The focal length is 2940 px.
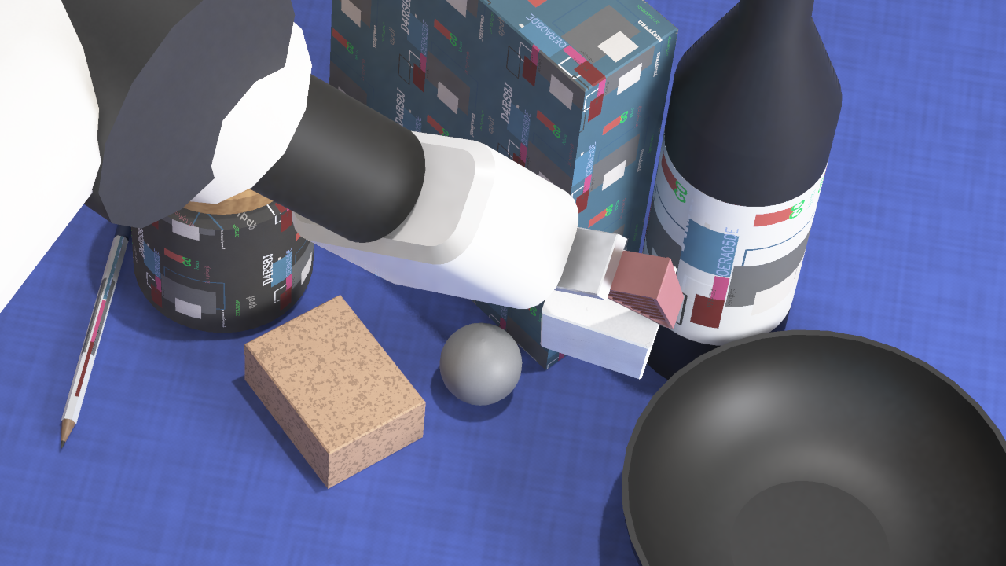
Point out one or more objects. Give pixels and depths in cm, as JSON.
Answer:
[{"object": "box", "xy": [334, 391], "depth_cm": 138.8}, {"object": "pencil", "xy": [94, 331], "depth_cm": 142.9}]

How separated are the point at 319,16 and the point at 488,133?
241 mm

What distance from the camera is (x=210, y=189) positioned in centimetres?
94.6

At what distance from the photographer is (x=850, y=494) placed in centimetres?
140.7

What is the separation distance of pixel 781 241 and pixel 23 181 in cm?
58.1

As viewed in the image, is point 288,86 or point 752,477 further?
point 752,477

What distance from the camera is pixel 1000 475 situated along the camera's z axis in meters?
1.38

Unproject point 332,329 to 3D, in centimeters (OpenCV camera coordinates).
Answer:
(-8.2, 2.2, 140.9)

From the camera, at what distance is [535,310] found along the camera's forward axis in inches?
55.70

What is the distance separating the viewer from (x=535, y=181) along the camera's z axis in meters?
1.02

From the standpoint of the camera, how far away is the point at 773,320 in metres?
1.41

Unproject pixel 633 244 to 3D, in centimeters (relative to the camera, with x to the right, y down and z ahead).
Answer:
(6.3, -1.9, 141.5)

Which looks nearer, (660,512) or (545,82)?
(545,82)

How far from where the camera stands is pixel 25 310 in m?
1.44

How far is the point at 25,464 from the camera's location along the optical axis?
1.39 m

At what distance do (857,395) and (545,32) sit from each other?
0.26 m

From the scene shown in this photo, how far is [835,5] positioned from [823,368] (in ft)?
0.87

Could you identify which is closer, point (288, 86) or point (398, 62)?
point (288, 86)
